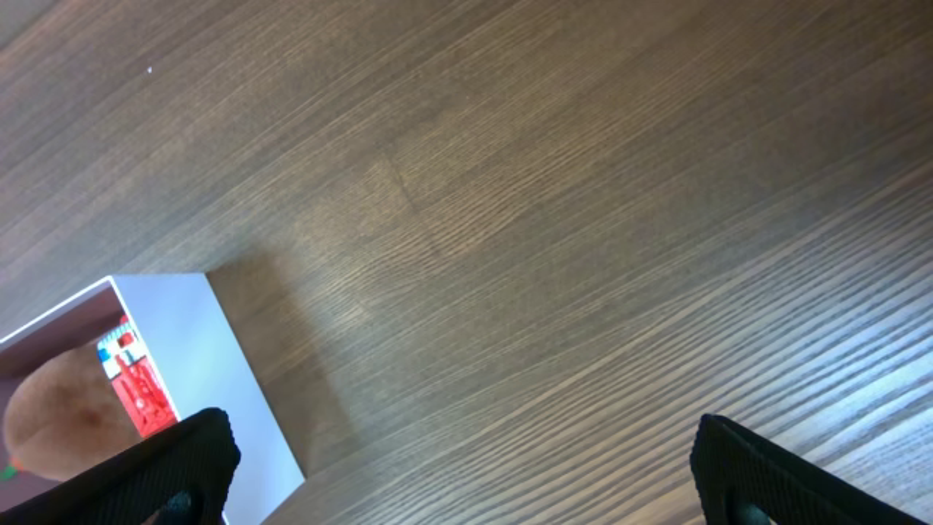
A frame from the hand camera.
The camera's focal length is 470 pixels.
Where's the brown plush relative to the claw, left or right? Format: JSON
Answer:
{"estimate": "left"}
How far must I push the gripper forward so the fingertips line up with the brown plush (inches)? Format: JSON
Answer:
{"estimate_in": 6.7}
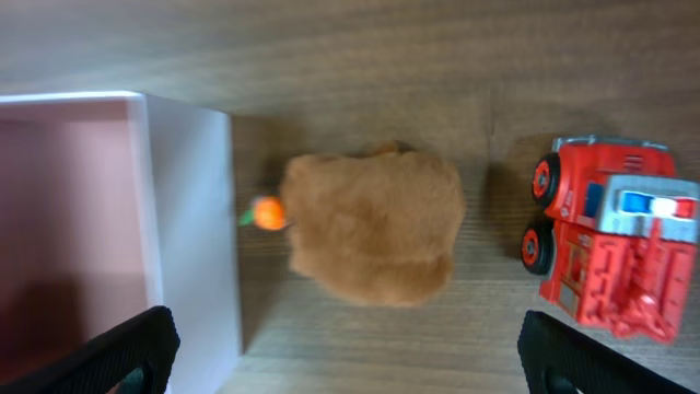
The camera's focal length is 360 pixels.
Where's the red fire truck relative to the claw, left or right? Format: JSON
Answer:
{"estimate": "right"}
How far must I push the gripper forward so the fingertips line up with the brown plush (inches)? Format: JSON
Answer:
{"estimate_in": 3.9}
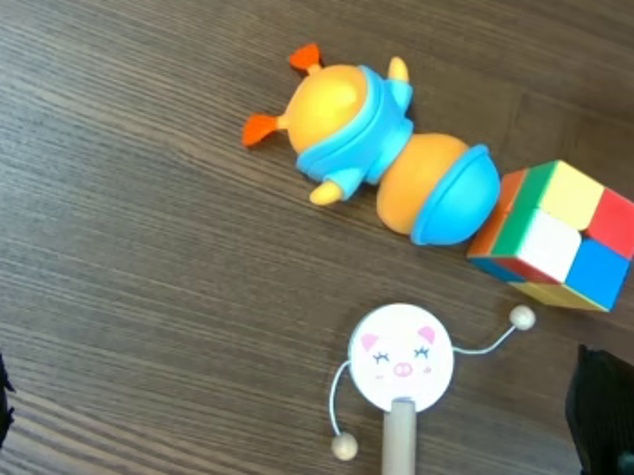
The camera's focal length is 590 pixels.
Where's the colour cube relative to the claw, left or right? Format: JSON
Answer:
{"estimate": "right"}
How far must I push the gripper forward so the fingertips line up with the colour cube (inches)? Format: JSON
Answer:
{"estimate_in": 5.6}
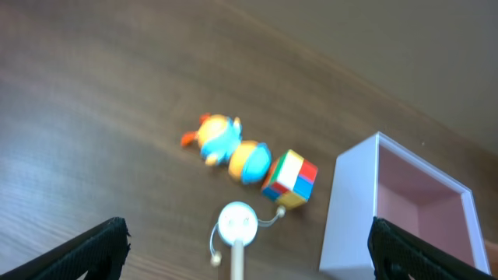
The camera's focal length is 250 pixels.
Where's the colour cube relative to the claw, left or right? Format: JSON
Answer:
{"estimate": "right"}
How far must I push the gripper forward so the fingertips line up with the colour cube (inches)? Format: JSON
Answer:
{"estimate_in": 7.4}
